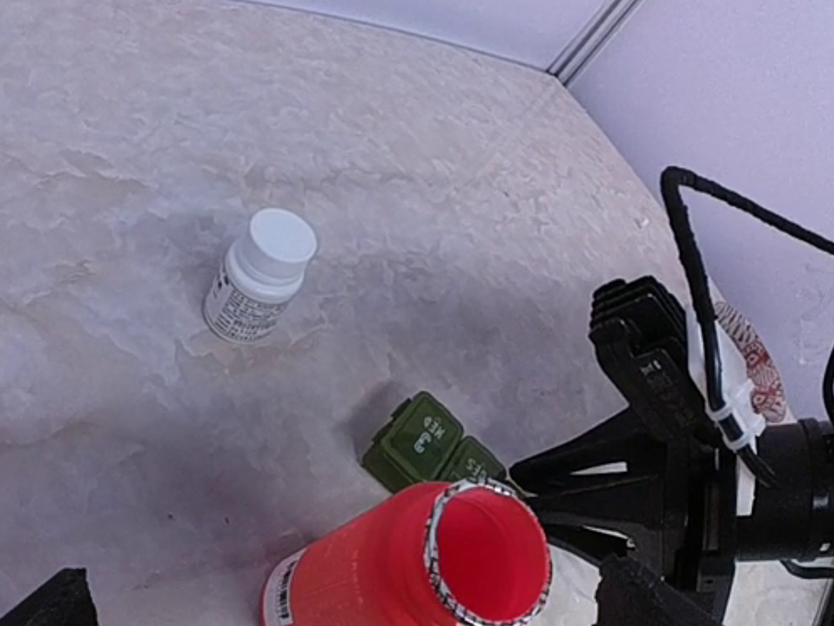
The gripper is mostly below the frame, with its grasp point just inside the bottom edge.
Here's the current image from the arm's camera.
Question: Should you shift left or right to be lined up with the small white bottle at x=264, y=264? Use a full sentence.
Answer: To center on the small white bottle at x=264, y=264, the arm must translate left.

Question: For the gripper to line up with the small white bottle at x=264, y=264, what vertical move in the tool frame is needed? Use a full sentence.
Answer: In gripper coordinates, the vertical delta from the gripper's pointing axis to the small white bottle at x=264, y=264 is 0.4cm up.

